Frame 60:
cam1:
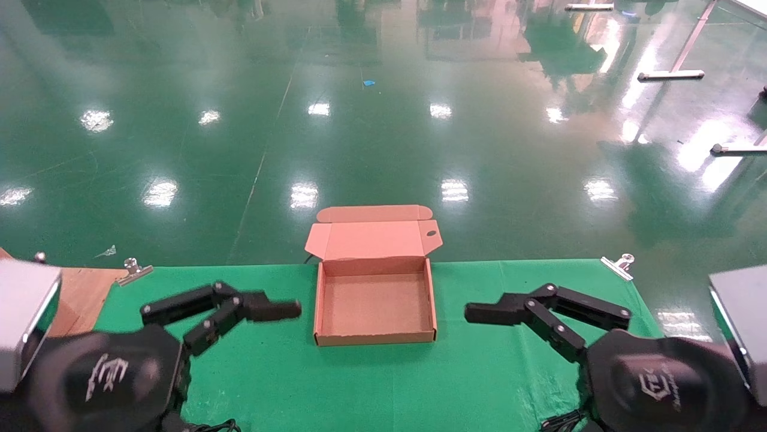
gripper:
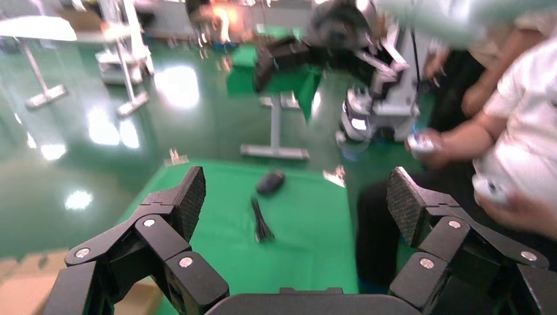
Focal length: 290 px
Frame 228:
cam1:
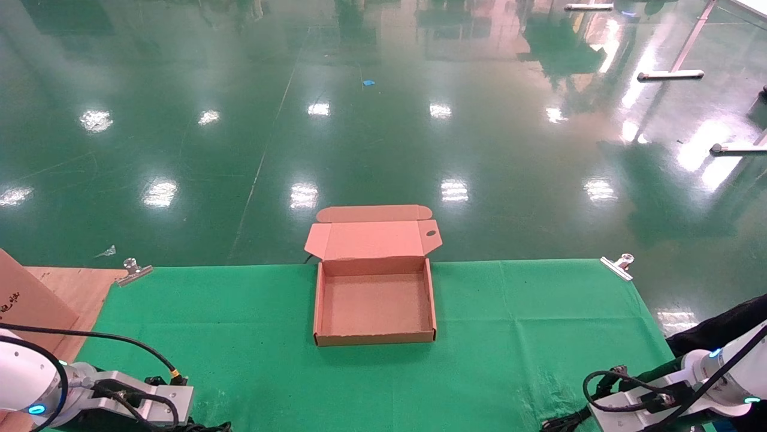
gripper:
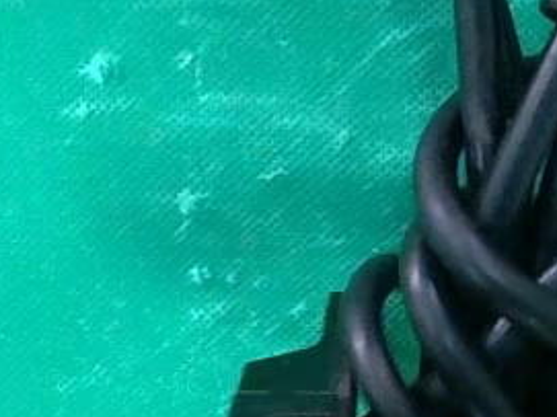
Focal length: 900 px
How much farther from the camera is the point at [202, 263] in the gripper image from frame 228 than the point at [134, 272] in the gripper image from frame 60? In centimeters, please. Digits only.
9.1

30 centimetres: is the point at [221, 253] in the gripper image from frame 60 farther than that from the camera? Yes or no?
Yes

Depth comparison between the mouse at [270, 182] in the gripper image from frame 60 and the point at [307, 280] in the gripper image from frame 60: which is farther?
mouse at [270, 182] in the gripper image from frame 60

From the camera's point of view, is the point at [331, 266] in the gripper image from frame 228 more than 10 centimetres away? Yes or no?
Yes

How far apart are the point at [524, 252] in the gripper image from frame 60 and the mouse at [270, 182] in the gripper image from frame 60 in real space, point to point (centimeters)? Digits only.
69.8

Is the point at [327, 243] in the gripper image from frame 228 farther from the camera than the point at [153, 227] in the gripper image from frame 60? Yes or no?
Yes

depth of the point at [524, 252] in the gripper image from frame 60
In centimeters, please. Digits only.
9.2

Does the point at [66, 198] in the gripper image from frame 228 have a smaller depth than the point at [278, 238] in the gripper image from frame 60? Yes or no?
Yes

